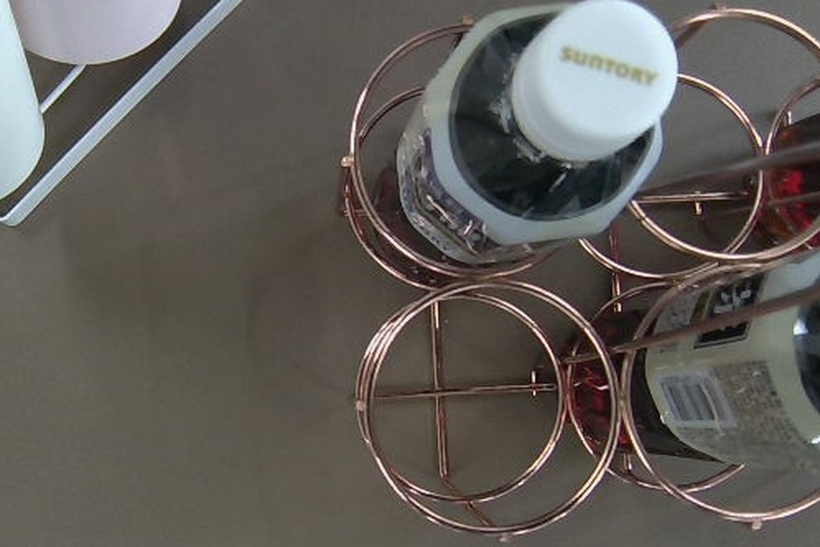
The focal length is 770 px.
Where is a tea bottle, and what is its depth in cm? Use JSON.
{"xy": [534, 127], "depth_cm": 15.8}
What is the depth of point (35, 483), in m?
0.368
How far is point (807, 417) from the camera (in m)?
0.189
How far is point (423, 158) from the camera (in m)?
0.199
